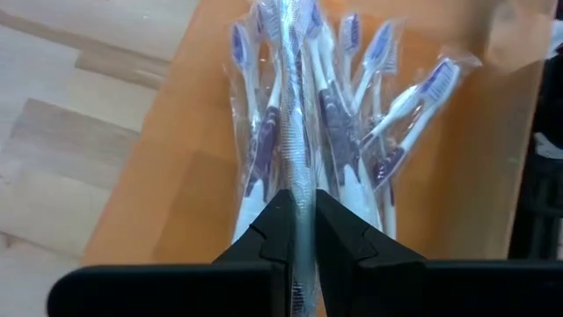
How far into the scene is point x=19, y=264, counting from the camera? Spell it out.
One hundred eighty-two millimetres

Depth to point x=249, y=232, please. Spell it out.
Seventy-two millimetres

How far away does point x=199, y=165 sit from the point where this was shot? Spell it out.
One hundred ninety-nine millimetres

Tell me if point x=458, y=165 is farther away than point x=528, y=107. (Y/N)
Y

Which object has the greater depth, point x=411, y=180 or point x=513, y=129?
Point x=411, y=180

